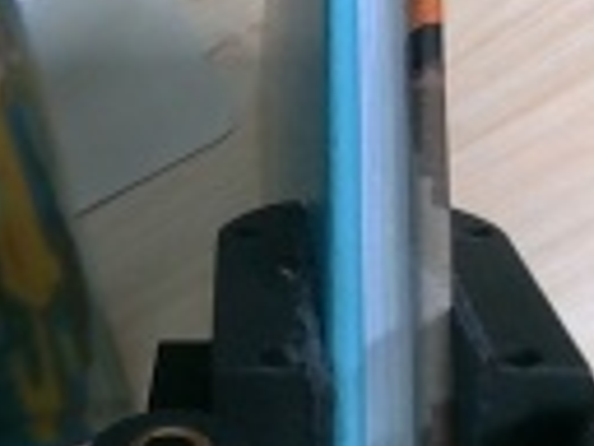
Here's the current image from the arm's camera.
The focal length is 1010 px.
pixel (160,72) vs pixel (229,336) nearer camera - pixel (229,336)
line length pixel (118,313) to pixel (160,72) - 87 millimeters
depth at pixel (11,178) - 255 millimeters
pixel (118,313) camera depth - 345 millimeters
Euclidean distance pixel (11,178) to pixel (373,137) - 187 millimeters
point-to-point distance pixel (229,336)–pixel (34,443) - 132 millimeters
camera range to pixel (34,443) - 200 millimeters
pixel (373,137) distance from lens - 85 millimeters
